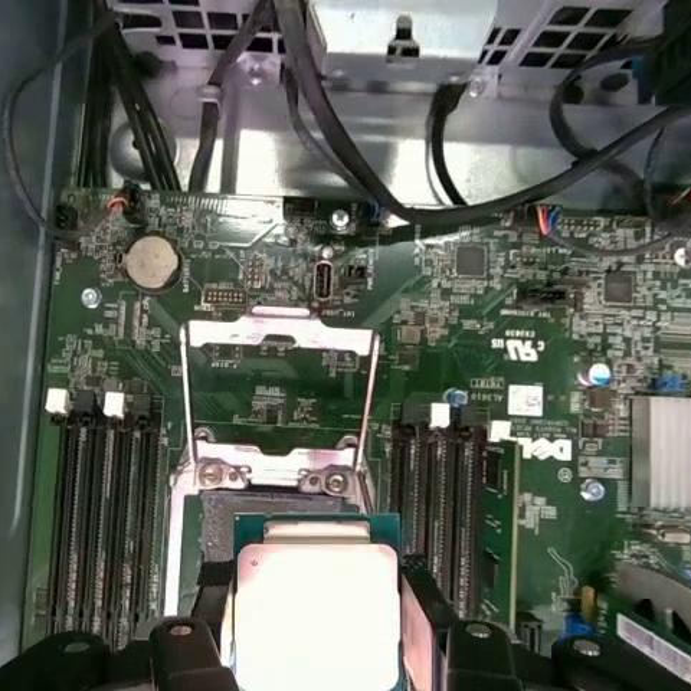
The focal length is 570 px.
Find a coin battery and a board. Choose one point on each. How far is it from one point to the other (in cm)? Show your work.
Coin battery: pixel (153, 262), depth ≈ 21.6 cm
Board: pixel (488, 318), depth ≈ 22.0 cm
Difference in the image plane ≈ 13.0 cm
Depth difference = 22.0 - 21.6 = 0.4 cm
Total distance = sqrt(difference in the image plane^2 + depth difference^2) = sqrt(13.0^2 + 0.4^2) = 13.0 cm
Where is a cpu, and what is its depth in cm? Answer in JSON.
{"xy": [315, 612], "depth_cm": 14.5}
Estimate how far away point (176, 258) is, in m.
0.217
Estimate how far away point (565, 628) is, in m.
0.210
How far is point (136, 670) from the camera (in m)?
0.100
